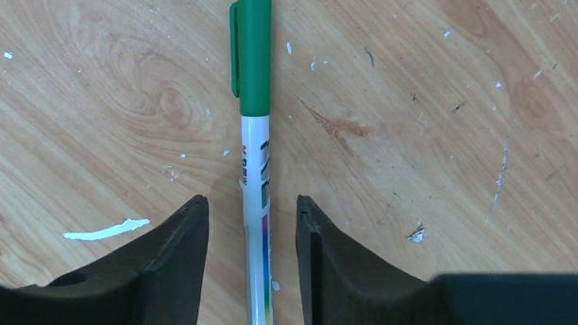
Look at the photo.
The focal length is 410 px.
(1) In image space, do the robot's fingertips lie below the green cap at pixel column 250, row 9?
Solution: Yes.
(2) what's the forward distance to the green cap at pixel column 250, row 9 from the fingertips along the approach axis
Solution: I'd say 0.041m.
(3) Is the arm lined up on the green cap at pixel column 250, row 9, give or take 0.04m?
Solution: No.
